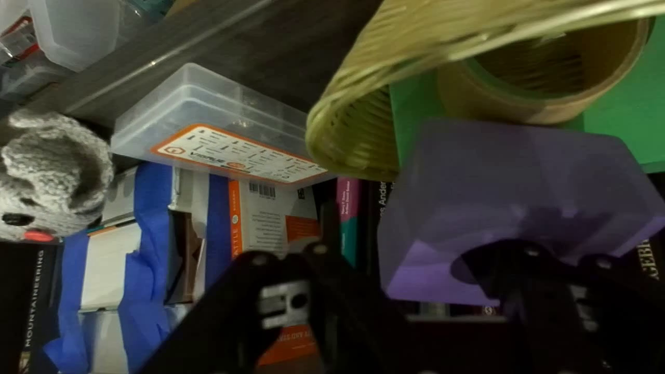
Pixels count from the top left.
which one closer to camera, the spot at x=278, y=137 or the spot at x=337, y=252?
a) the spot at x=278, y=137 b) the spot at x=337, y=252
b)
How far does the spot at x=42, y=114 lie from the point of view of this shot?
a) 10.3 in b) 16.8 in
a)
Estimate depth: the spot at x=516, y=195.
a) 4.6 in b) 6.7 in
a)
